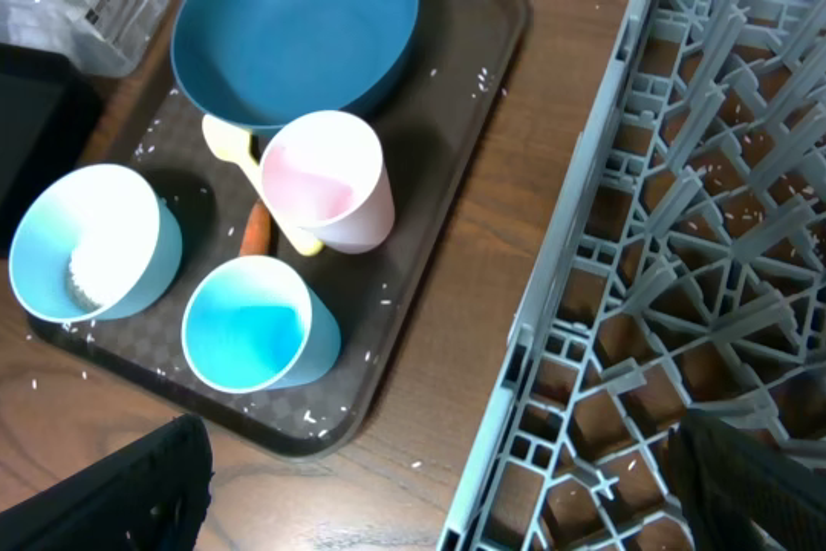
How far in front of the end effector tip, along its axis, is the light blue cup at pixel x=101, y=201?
30.1 centimeters ahead.
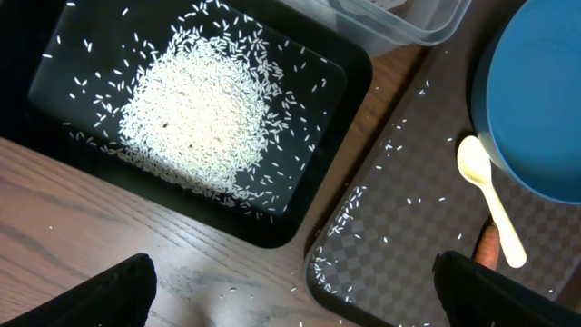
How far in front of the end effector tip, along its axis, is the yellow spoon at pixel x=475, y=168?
19.1 centimeters ahead.
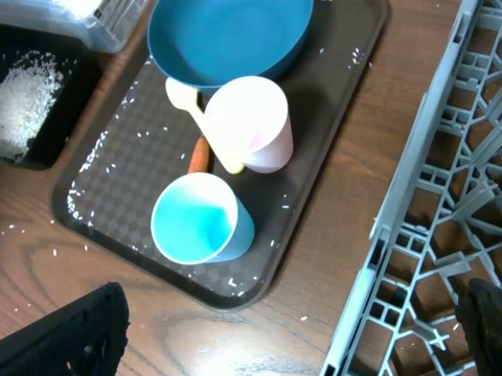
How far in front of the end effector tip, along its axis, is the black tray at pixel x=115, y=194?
28.7 centimeters ahead.
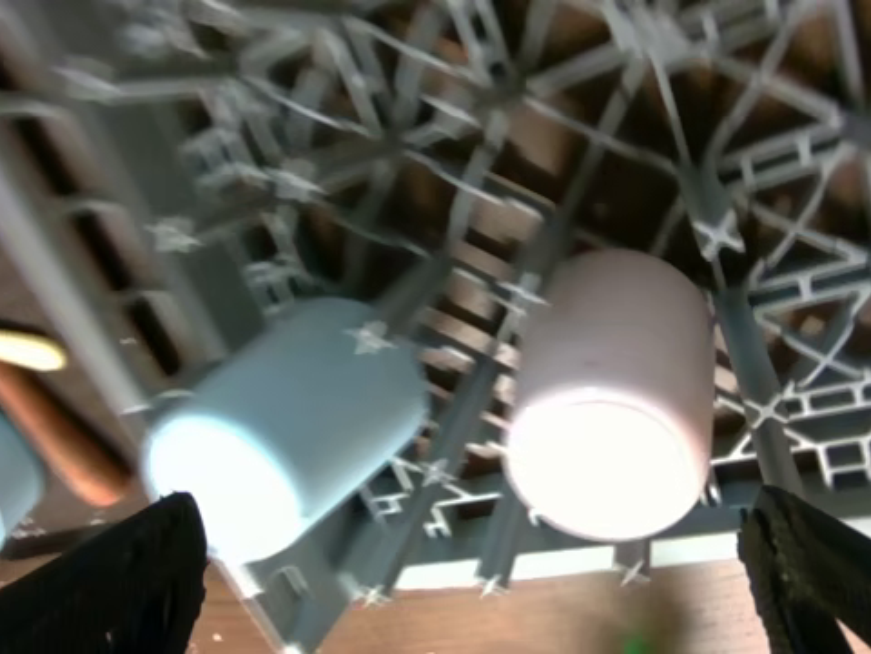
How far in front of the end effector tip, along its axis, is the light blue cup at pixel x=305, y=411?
8.9 centimeters ahead.
